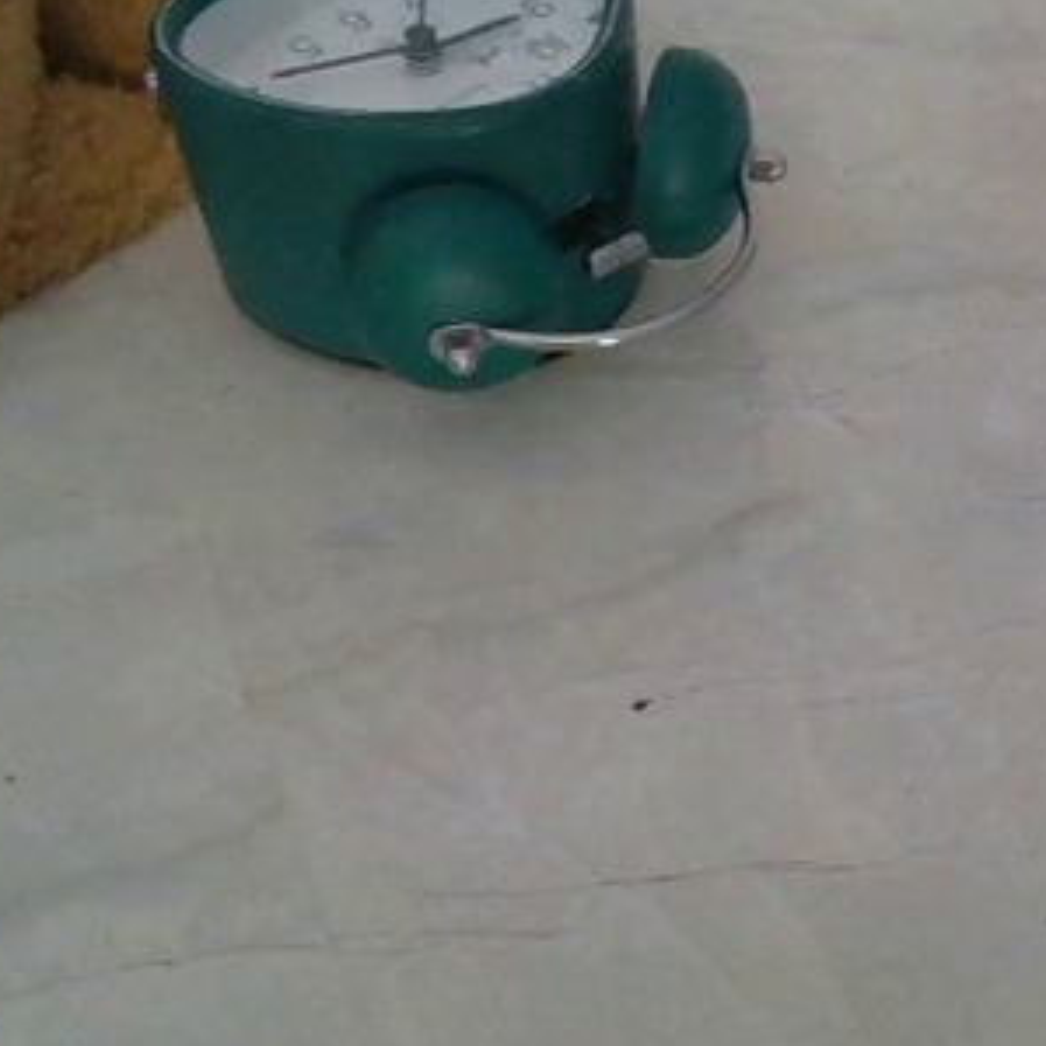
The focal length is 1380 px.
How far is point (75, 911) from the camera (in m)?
0.190
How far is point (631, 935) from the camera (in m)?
0.181
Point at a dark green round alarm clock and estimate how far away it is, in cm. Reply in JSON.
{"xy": [439, 173], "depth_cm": 21.7}
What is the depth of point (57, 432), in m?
0.255
